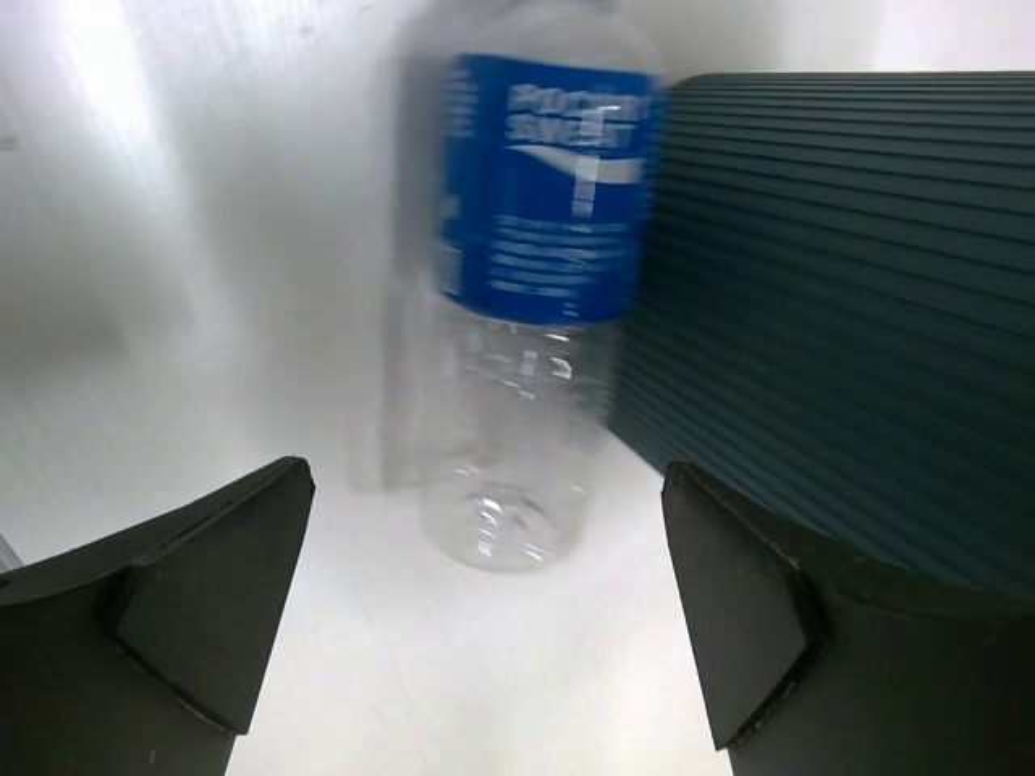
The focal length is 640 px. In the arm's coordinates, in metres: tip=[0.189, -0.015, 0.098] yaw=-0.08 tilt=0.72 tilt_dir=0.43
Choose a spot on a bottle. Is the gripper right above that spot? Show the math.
Bottle: at (555, 80)
Going straight down, the gripper lands at: (333, 337)
Offset right in the image ~ 0.040 m
Offset up in the image ~ 0.077 m
Image right, in the arm's axes = (cos(yaw), sin(yaw)) = (cos(-0.08), sin(-0.08)) = (0.997, -0.080)
Image up, in the arm's axes = (-sin(yaw), cos(yaw)) = (0.080, 0.997)
Move = offset right * image right + offset up * image up = 0.040 * (0.997, -0.080) + 0.077 * (0.080, 0.997) = (0.046, 0.074) m
Target = tip + move = (0.189, -0.015) + (0.046, 0.074) = (0.235, 0.059) m
Distance to move = sqrt(0.046**2 + 0.074**2) = 0.087 m
Lined up (within 0.02 m)? 0.087 >= 0.02, so no
